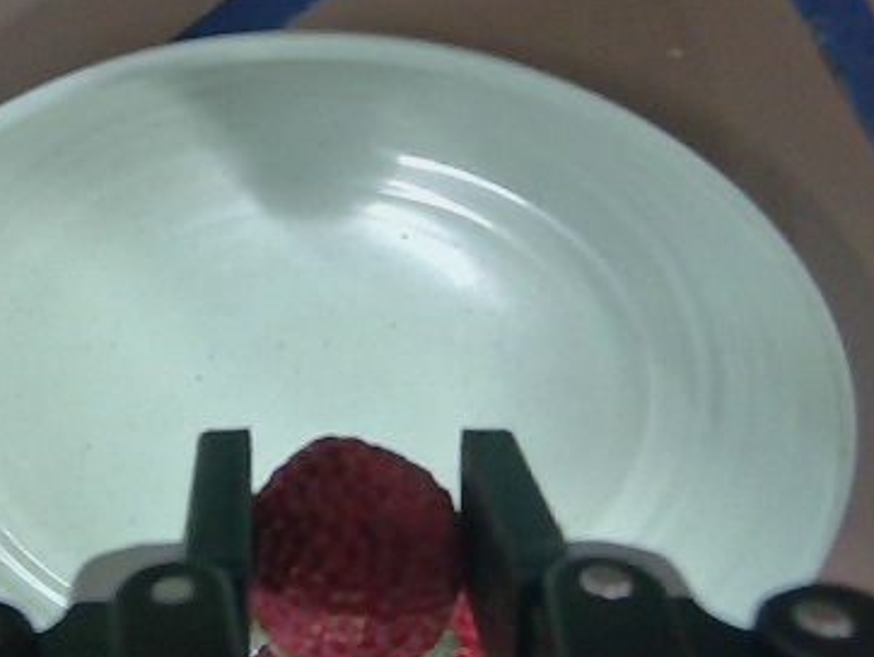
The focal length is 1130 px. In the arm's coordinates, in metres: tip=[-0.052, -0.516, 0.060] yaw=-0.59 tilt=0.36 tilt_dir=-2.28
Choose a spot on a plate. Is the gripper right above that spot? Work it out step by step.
Plate: at (295, 237)
Going straight down, the gripper lands at: (360, 491)
Error right in the image ≈ -0.012 m
Error up in the image ≈ 0.005 m
Image right, in the arm's axes = (cos(yaw), sin(yaw)) = (cos(-0.59), sin(-0.59)) = (0.831, -0.556)
Image up, in the arm's axes = (-sin(yaw), cos(yaw)) = (0.556, 0.831)
Move = error right * image right + error up * image up = -0.012 * (0.831, -0.556) + 0.005 * (0.556, 0.831) = (-0.007, 0.011) m
Target = tip + move = (-0.052, -0.516) + (-0.007, 0.011) = (-0.059, -0.505) m
Length of the move = sqrt((-0.007)^2 + 0.011^2) = 0.013 m
Lined up (within 0.02 m)? 0.013 < 0.02, so yes
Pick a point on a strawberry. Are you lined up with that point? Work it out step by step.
Strawberry: at (353, 580)
Going straight down, the gripper lands at: (360, 491)
Error right in the image ≈ -0.001 m
Error up in the image ≈ 0.005 m (measured parallel to the ground, though from here the point appears below the landing spot)
Image right, in the arm's axes = (cos(yaw), sin(yaw)) = (cos(-0.59), sin(-0.59)) = (0.831, -0.556)
Image up, in the arm's axes = (-sin(yaw), cos(yaw)) = (0.556, 0.831)
Move = error right * image right + error up * image up = -0.001 * (0.831, -0.556) + 0.005 * (0.556, 0.831) = (0.002, 0.005) m
Target = tip + move = (-0.052, -0.516) + (0.002, 0.005) = (-0.050, -0.511) m
Length of the move = sqrt(0.002^2 + 0.005^2) = 0.005 m
Lined up (within 0.02 m)? 0.005 < 0.02, so yes
